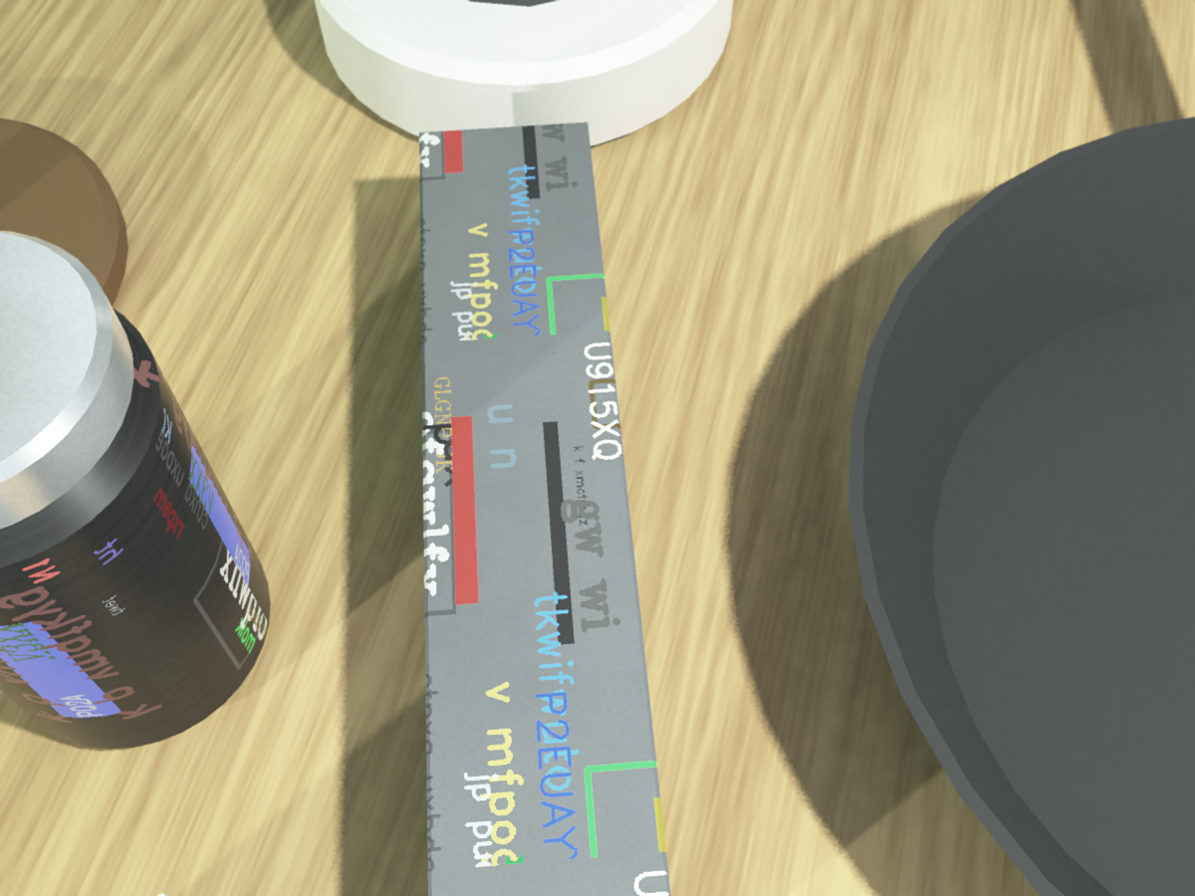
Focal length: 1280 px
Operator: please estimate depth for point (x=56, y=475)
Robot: around 204 mm
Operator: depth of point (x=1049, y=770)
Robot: around 281 mm
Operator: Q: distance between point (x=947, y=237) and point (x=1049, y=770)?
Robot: around 125 mm
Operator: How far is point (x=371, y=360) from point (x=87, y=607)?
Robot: around 130 mm
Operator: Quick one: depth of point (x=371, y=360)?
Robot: around 344 mm
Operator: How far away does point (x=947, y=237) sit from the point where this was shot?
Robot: around 307 mm
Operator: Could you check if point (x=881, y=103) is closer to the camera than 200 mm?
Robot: no
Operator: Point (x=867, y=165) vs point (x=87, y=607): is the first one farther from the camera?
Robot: yes
